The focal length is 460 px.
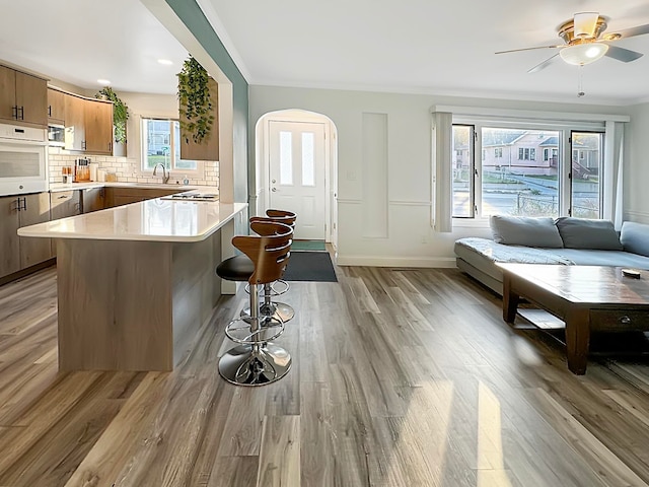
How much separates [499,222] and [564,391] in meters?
3.33

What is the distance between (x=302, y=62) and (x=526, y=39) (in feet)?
7.14

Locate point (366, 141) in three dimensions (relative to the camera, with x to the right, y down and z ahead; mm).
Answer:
(561, -1358, 6070)

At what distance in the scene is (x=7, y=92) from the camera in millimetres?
4742

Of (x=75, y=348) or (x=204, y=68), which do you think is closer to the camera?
(x=75, y=348)

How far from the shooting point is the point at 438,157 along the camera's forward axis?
6.00m

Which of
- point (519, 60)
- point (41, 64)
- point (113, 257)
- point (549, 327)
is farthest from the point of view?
point (41, 64)

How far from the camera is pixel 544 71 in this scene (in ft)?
15.9

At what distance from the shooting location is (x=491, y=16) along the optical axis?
11.0 feet

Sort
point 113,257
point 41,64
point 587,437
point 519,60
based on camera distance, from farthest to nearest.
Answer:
1. point 41,64
2. point 519,60
3. point 113,257
4. point 587,437

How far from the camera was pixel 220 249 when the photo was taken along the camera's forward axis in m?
4.43

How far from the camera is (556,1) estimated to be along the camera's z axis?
3.03 m

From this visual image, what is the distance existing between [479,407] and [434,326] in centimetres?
135

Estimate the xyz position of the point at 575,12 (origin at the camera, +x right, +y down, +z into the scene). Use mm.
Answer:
(1768, -1625, 3209)

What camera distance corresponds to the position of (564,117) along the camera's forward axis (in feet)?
20.3

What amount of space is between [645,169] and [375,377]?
5.62 metres

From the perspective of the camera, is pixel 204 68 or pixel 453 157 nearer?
pixel 204 68

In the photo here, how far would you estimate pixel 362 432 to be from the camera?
2.12 m

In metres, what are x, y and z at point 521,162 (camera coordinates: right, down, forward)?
(2.76, -1.13, 6.39)

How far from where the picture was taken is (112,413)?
2.24 meters

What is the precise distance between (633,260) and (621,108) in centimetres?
271

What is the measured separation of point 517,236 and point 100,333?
465 cm

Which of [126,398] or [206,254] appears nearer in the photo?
[126,398]
